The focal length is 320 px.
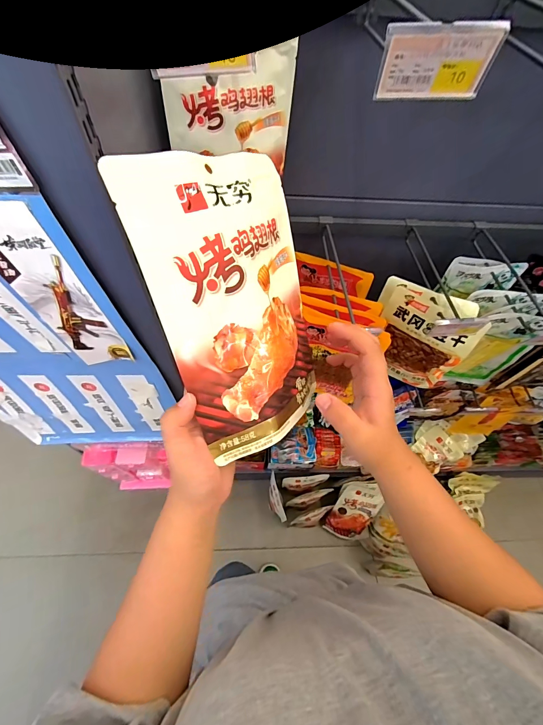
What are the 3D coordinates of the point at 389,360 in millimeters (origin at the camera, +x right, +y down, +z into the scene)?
(261, -4, 706)

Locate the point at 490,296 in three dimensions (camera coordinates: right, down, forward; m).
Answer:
(0.419, -0.126, 0.614)

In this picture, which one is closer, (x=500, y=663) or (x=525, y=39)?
(x=500, y=663)

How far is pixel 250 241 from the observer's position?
0.268m

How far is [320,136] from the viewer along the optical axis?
545 millimetres

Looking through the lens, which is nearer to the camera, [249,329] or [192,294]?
[192,294]

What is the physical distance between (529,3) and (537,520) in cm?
163.0

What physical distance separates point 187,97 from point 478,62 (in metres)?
0.329

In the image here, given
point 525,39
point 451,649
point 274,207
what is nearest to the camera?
point 451,649

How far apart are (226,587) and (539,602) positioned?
1.274 ft

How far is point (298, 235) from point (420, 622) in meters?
0.641

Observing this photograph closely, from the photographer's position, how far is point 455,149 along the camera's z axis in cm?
56.5

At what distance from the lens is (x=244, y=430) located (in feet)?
0.939

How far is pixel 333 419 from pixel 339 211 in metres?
0.521

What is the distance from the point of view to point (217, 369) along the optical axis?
0.270 metres

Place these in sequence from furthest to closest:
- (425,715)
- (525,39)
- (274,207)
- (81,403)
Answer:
(81,403) → (525,39) → (274,207) → (425,715)

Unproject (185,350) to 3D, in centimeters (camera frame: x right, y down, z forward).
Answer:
(-6.7, -0.9, 25.3)

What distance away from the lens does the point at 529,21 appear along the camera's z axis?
36.2cm

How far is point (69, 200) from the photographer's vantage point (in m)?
0.293

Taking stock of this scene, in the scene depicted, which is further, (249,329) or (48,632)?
(48,632)

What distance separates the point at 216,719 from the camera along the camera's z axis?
188 mm

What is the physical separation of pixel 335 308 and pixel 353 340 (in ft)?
0.973

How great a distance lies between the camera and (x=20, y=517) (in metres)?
1.213
